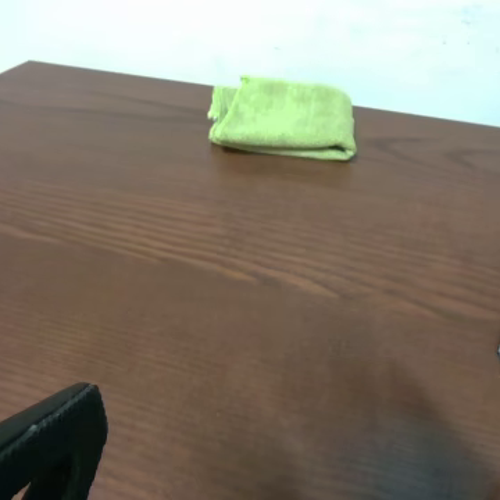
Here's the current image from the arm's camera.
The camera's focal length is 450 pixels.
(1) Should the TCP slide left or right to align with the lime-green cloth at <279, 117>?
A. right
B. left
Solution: B.
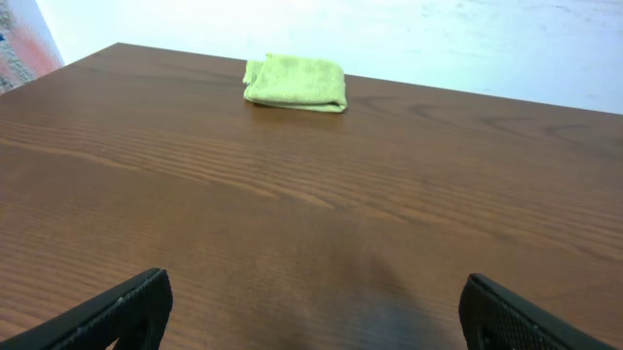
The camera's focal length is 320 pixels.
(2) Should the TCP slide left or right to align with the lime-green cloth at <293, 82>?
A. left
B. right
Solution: A.
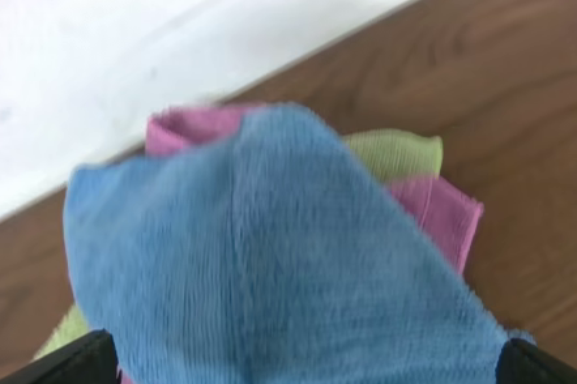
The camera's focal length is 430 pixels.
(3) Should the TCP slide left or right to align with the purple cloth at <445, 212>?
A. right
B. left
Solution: A.
